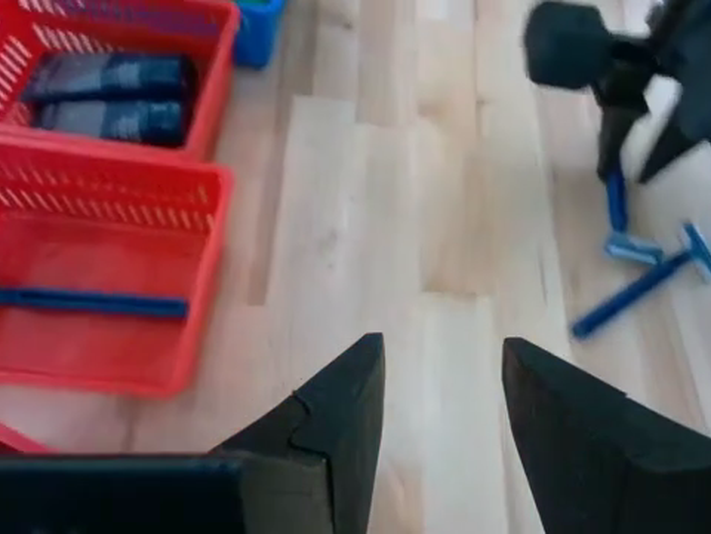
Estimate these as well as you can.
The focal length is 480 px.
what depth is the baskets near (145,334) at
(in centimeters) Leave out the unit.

26.2

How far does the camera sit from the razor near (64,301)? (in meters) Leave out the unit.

0.265

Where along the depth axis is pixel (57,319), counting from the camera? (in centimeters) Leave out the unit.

26.3

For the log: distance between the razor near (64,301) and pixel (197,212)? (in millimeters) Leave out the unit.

82

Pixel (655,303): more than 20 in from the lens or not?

no

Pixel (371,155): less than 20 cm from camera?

no

